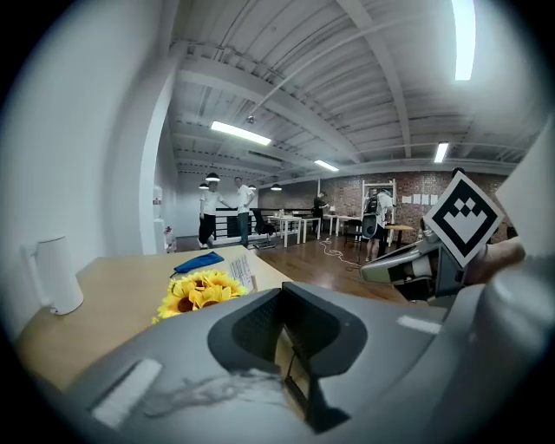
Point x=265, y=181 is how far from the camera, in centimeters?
The camera is 579 centimeters from point x=265, y=181.
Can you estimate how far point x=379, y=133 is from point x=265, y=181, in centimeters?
Straight line: 458 centimeters.
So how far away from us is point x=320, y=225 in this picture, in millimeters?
4483 millimeters from the camera.
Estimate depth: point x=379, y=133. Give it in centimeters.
About 245 centimeters.
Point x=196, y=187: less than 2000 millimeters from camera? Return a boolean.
false
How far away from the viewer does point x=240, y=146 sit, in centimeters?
Roughly 328 centimeters from the viewpoint.
